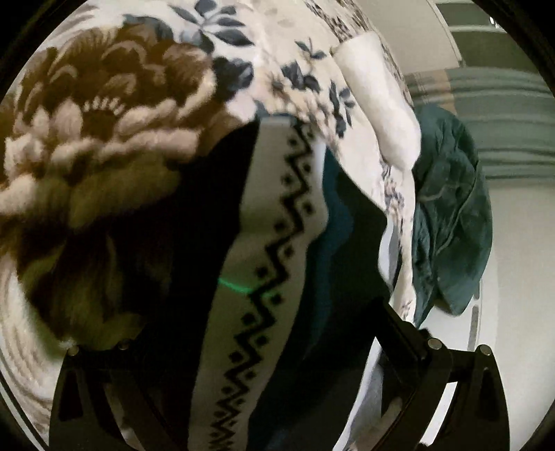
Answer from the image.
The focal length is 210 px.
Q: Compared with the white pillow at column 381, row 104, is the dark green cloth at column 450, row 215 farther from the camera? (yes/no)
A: Yes.
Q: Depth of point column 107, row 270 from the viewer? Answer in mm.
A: The camera is 70 millimeters from point column 107, row 270.
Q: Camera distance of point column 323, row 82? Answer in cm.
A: I'd say 19.8 centimeters.
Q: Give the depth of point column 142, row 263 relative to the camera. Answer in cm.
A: Close to 8.1 centimeters.
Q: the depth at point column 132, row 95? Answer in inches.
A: The camera is 2.6 inches from point column 132, row 95.
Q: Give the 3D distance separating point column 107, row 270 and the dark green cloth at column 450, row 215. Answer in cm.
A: Around 95.7 centimeters.
